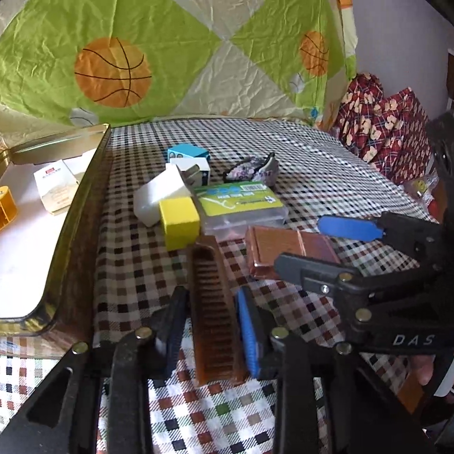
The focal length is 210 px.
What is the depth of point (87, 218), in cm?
13.5
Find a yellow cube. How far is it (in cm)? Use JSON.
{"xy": [178, 213], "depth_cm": 14.7}
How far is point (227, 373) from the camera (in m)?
0.090
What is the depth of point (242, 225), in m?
0.164
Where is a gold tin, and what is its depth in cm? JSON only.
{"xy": [60, 320], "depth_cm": 7.3}
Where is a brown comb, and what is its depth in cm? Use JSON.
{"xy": [219, 357], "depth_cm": 9.6}
